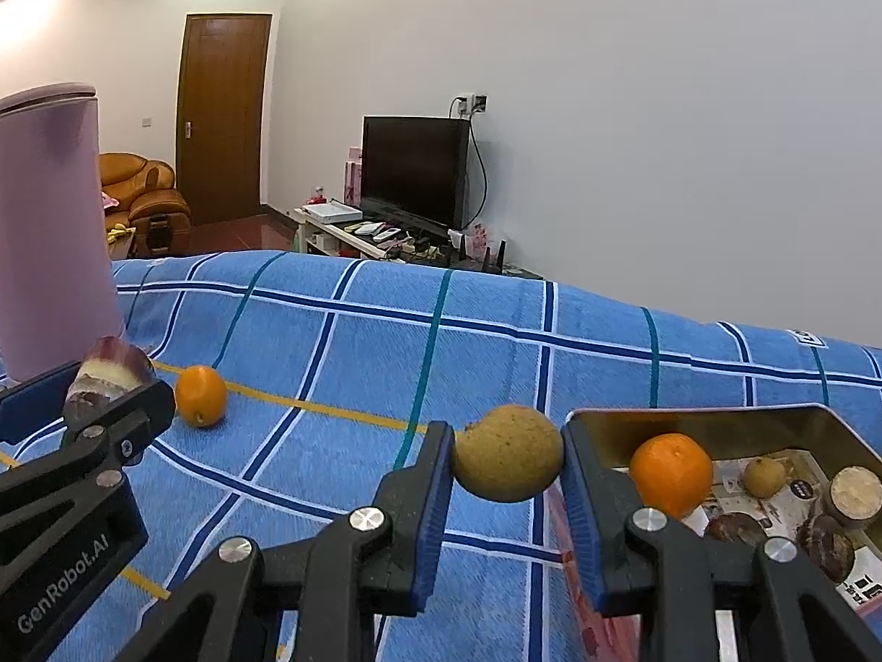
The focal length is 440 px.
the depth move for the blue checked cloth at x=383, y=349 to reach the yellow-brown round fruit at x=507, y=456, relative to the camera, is closer
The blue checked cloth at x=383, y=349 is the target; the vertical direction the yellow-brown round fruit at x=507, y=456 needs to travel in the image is up.
